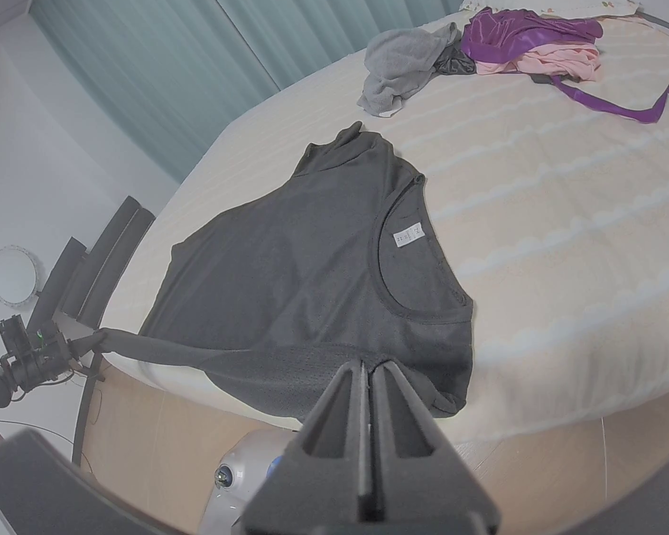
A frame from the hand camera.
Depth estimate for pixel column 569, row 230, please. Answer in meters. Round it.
0.16m
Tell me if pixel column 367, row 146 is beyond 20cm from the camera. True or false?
true
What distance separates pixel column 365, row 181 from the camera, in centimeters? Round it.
33cm
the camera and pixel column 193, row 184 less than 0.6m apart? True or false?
false
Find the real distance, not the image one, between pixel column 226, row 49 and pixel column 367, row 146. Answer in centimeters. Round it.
171cm
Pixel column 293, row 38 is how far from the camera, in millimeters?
1131mm
